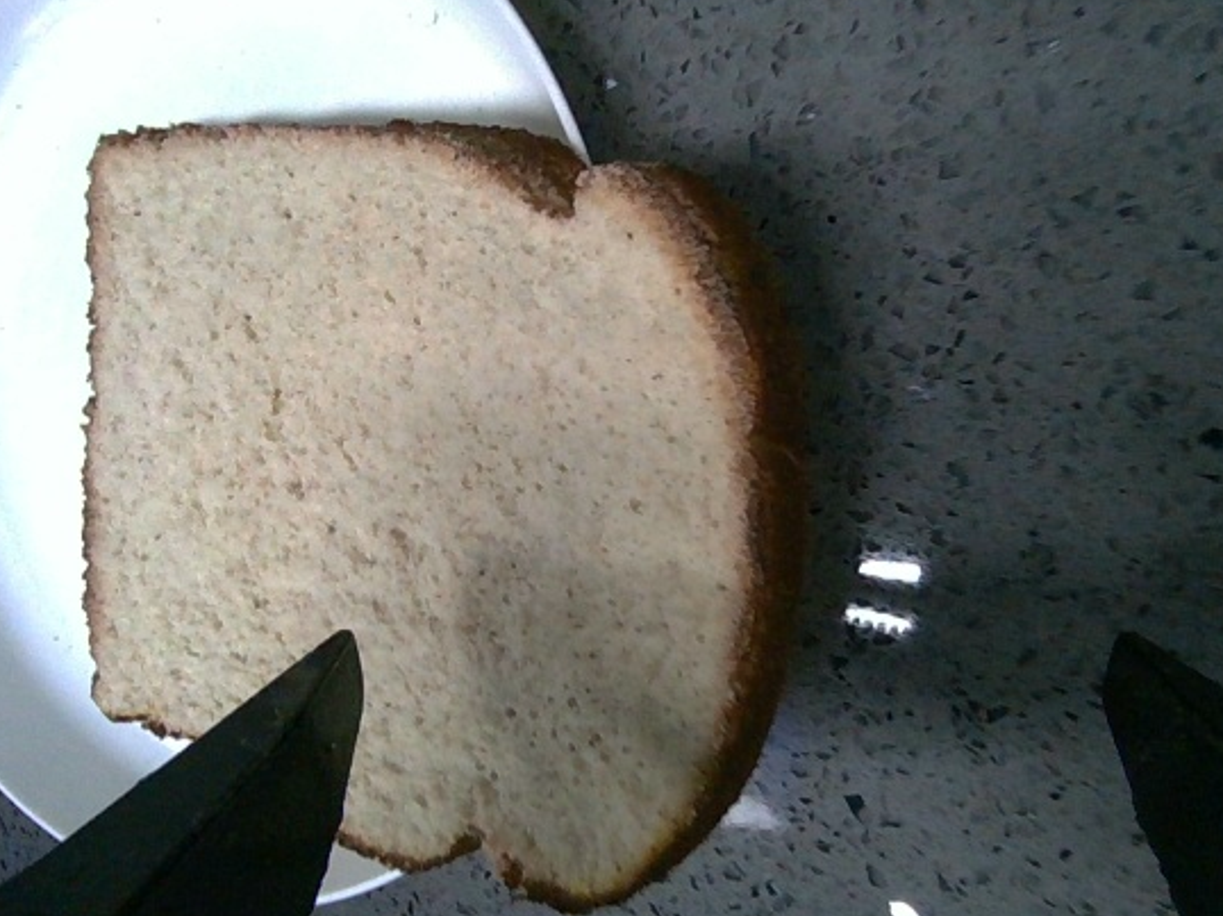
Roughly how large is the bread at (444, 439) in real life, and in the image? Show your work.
Real size ≈ 9.7 cm
Edge pixels: (438, 862), (450, 126)
Apparent size = √((450 − 438)² + (862 − 126)²) = 736 px
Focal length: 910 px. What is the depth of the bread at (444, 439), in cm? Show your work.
Depth = focal length × real size ÷ apparent size = 910 × 9.7 ÷ 736 = 12.0 cm
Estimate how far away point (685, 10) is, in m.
0.131
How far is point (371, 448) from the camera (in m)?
0.129
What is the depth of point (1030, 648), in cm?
12.2
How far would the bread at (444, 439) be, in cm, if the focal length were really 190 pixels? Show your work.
Depth = focal length × real size ÷ apparent size = 190 × 9.7 ÷ 736 = 2.5 cm
